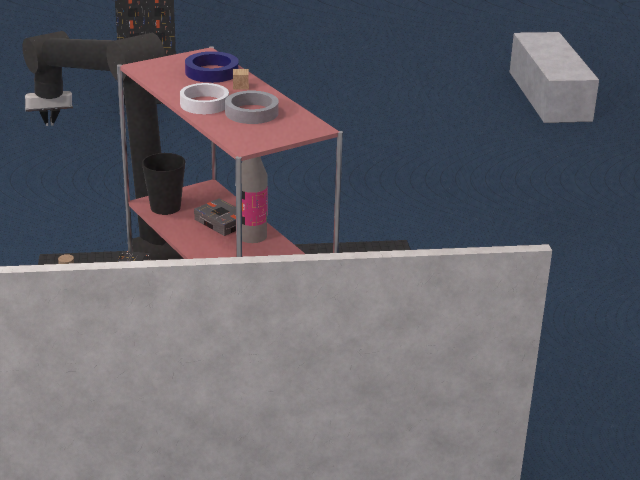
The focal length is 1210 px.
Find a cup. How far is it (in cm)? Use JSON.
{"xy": [164, 181], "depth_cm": 247.4}
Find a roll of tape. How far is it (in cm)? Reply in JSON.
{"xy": [251, 113], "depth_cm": 218.0}
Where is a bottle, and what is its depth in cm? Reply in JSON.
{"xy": [254, 201], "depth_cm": 238.4}
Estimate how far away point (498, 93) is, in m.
5.583
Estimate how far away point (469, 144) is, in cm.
509.4
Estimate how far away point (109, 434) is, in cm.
201.3
